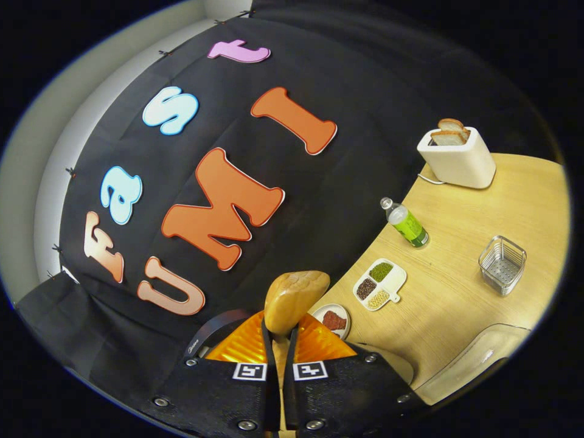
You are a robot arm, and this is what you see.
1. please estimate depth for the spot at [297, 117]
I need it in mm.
581 millimetres.
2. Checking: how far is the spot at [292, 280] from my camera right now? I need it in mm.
103 millimetres.
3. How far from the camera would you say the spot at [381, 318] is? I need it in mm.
447 millimetres.
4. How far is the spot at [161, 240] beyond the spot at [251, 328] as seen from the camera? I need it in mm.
479 millimetres.
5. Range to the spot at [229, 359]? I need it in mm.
68 millimetres.
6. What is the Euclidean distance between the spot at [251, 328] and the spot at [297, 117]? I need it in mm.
673 millimetres.
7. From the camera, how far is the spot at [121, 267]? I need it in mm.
577 millimetres.
